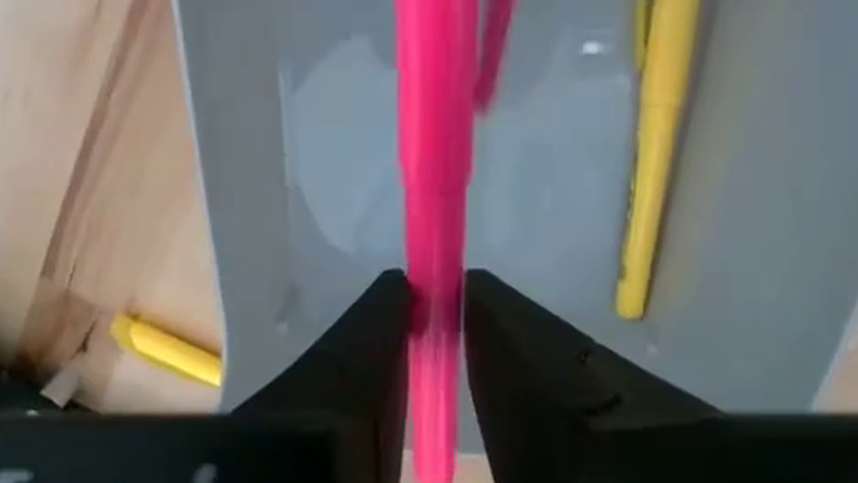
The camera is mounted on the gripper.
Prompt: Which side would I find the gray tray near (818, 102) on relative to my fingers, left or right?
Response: right

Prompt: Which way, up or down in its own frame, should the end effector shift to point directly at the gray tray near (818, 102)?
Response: up

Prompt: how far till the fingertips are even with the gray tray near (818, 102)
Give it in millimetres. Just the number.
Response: 76

